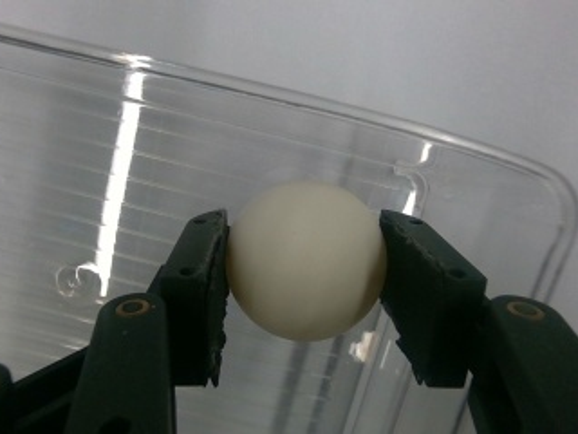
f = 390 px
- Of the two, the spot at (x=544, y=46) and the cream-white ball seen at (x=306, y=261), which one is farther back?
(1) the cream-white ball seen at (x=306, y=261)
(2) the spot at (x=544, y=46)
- (2)
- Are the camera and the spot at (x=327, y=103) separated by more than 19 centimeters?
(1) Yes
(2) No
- (2)
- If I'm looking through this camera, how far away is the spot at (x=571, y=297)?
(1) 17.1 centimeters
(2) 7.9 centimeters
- (1)
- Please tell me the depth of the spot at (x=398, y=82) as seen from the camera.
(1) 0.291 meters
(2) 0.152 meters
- (2)
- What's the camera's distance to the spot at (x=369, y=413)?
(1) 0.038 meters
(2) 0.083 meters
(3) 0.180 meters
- (3)
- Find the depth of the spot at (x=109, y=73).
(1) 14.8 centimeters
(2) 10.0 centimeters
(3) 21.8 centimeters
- (1)
